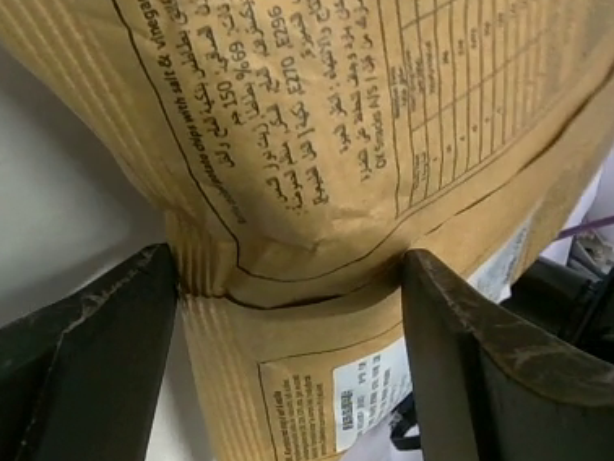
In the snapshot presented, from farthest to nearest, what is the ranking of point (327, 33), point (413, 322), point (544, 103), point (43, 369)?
point (544, 103) > point (413, 322) > point (327, 33) > point (43, 369)

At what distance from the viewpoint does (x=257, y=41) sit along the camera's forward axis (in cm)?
9.6

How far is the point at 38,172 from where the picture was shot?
0.128m

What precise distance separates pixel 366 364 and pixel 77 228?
0.258 feet

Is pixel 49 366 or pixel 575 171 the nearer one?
pixel 49 366

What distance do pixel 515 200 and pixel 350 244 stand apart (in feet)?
0.224

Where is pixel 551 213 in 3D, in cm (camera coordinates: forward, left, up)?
(21.5, -8.3, 0.6)

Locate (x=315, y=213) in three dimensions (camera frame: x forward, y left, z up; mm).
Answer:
(118, -2, 3)

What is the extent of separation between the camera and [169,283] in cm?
14.3

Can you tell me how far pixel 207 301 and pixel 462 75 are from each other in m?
0.072

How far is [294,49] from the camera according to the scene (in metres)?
0.099

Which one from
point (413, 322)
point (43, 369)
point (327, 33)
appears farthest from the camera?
point (413, 322)

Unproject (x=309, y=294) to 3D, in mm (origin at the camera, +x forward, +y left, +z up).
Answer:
(138, -1, -14)

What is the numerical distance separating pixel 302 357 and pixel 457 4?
0.087 meters

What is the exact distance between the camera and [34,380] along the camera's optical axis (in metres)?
0.077

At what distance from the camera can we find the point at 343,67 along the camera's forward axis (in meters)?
0.106

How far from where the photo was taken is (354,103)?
0.111 m

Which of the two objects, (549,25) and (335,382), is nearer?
(549,25)

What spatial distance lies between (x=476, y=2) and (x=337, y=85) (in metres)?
0.035

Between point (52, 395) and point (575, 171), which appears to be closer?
point (52, 395)

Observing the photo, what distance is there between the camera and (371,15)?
10.4cm

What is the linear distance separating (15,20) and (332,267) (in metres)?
0.074

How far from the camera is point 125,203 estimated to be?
5.95 inches
